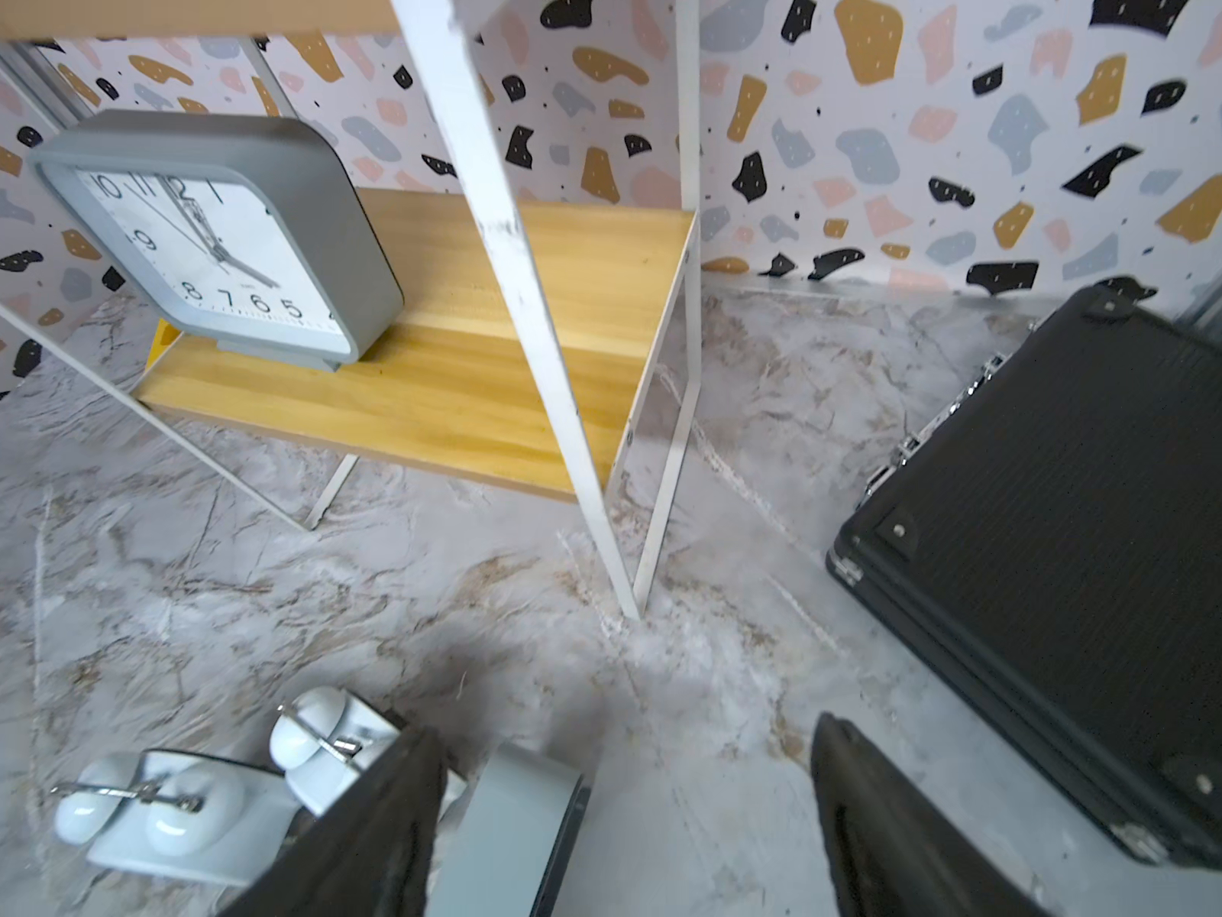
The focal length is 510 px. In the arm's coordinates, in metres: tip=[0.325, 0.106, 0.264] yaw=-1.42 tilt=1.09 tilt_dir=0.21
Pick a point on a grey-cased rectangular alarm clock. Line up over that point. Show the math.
Grey-cased rectangular alarm clock: pixel (220, 202)
Spot straight below the gripper: (681, 819)
Offset right in the image: about -0.181 m
Offset up in the image: about 0.196 m
Image right, in the arm's axes = (cos(yaw), sin(yaw)) = (cos(-1.42), sin(-1.42)) = (0.150, -0.989)
Image up, in the arm's axes = (-sin(yaw), cos(yaw)) = (0.989, 0.150)
Move = offset right * image right + offset up * image up = -0.181 * (0.150, -0.989) + 0.196 * (0.989, 0.150) = (0.167, 0.208) m
New position = tip + move = (0.325, 0.106) + (0.167, 0.208) = (0.492, 0.314) m
Length of the move = sqrt(0.167^2 + 0.208^2) = 0.267 m
Lined up to begin with (within 0.02 m)? 0.267 >= 0.02, so no
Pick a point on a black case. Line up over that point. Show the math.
Black case: pixel (1110, 552)
Spot straight below the gripper: (681, 819)
Offset right in the image: about 0.247 m
Offset up in the image: about 0.114 m
Image right, in the arm's axes = (cos(yaw), sin(yaw)) = (cos(-1.42), sin(-1.42)) = (0.150, -0.989)
Image up, in the arm's axes = (-sin(yaw), cos(yaw)) = (0.989, 0.150)
Move = offset right * image right + offset up * image up = 0.247 * (0.150, -0.989) + 0.114 * (0.989, 0.150) = (0.150, -0.227) m
New position = tip + move = (0.325, 0.106) + (0.150, -0.227) = (0.475, -0.121) m
Length of the move = sqrt(0.150^2 + (-0.227)^2) = 0.272 m
Lined up to begin with (within 0.02 m)? 0.272 >= 0.02, so no
